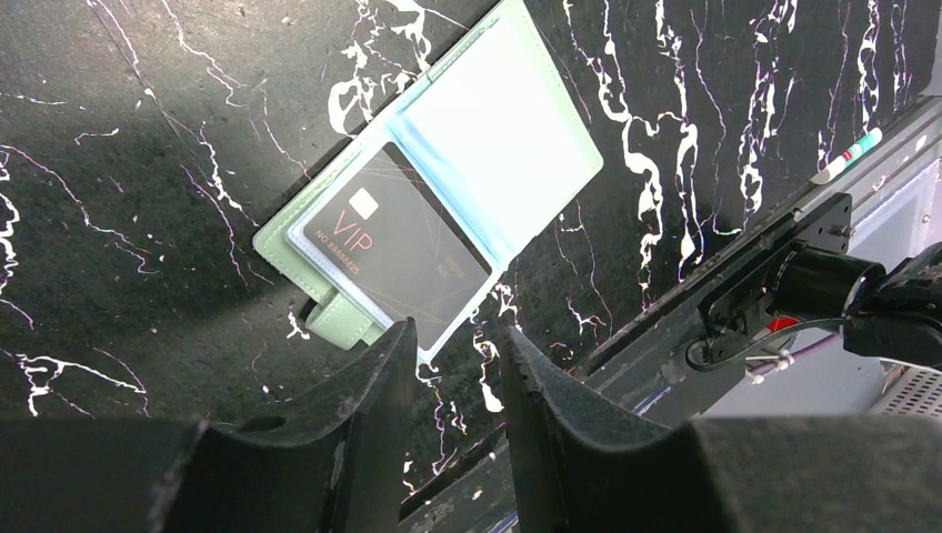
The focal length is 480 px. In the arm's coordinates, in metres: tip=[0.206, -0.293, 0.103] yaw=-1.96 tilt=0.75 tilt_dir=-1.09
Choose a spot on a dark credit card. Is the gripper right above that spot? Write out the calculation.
Dark credit card: at (383, 230)
Where the gripper would land: (372, 266)
Offset right in the picture ≈ 0.007 m
Offset up in the picture ≈ 0.015 m
Picture right, in the arm's axes = (cos(yaw), sin(yaw)) = (cos(-1.96), sin(-1.96)) = (-0.379, -0.925)
Picture up, in the arm's axes = (-sin(yaw), cos(yaw)) = (0.925, -0.379)
Move = offset right × picture right + offset up × picture up = 0.007 × (-0.379, -0.925) + 0.015 × (0.925, -0.379) = (0.011, -0.012) m
Goal = tip + move = (0.206, -0.293) + (0.011, -0.012) = (0.217, -0.305) m
Distance to move = √(0.011² + (-0.012)²) = 0.016 m
Lined up (within 0.02 m)? 0.016 < 0.02, so yes
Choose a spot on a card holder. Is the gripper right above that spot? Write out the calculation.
Card holder: at (485, 127)
Where the gripper would land: (372, 266)
Offset right in the picture ≈ 0.058 m
Offset up in the picture ≈ 0.057 m
Picture right, in the arm's axes = (cos(yaw), sin(yaw)) = (cos(-1.96), sin(-1.96)) = (-0.379, -0.925)
Picture up, in the arm's axes = (-sin(yaw), cos(yaw)) = (0.925, -0.379)
Move = offset right × picture right + offset up × picture up = 0.058 × (-0.379, -0.925) + 0.057 × (0.925, -0.379) = (0.031, -0.075) m
Goal = tip + move = (0.206, -0.293) + (0.031, -0.075) = (0.237, -0.368) m
Distance to move = √(0.031² + (-0.075)²) = 0.081 m
Lined up (within 0.02 m)? 0.081 ≥ 0.02, so no
